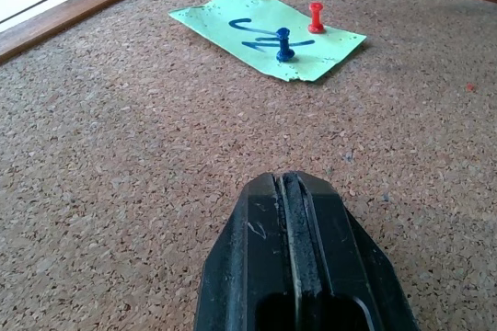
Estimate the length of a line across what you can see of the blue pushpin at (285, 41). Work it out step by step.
Actual span: about 1.4 cm
Endpoints: (285, 28), (285, 61)
Apparent span = 61 - 28 = 33 px
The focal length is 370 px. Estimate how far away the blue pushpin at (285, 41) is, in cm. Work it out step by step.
Distance from the camera = focal length * actual span / apparent span = 370 * 1.4 / 33 = 15.7 cm
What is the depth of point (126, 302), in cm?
9.0
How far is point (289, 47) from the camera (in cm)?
16.3
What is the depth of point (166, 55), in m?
0.159
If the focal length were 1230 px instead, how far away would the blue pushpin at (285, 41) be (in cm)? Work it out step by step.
Distance from the camera = focal length * actual span / apparent span = 1230 * 1.4 / 33 = 52.2 cm
